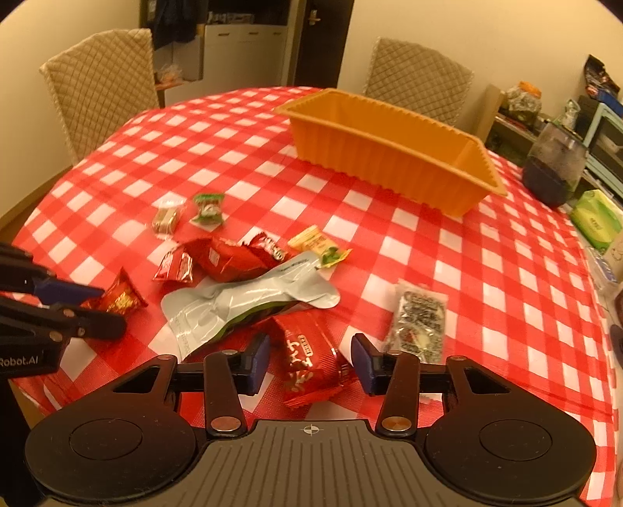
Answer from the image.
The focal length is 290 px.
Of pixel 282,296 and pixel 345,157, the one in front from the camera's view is pixel 282,296.
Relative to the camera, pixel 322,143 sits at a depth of 31.0 centimetres.
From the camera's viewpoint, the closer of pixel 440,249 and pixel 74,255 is pixel 74,255.
